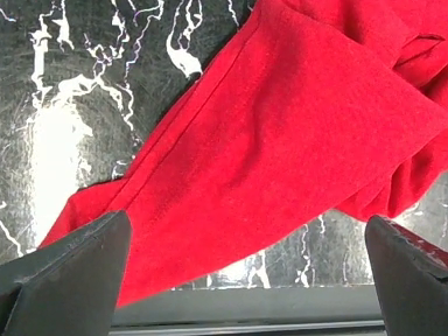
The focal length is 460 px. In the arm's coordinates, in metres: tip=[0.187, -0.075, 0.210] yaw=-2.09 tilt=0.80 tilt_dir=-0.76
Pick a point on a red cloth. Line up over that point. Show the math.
Red cloth: at (436, 21)
Where the gripper would land: (189, 167)
Error right in the image ≈ 0.188 m
Error up in the image ≈ 0.112 m
Image right, in the arm's axes = (cos(yaw), sin(yaw)) = (cos(-2.09), sin(-2.09)) = (-0.496, -0.868)
Image up, in the arm's axes = (-sin(yaw), cos(yaw)) = (0.868, -0.496)
Move = error right · image right + error up · image up = 0.188 · (-0.496, -0.868) + 0.112 · (0.868, -0.496) = (0.004, -0.219) m
Target = tip + move = (0.187, -0.075) + (0.004, -0.219) = (0.191, -0.294) m
Distance to move = √(0.004² + (-0.219)²) = 0.219 m
Already lined up (within 0.02 m)? 0.219 ≥ 0.02, so no
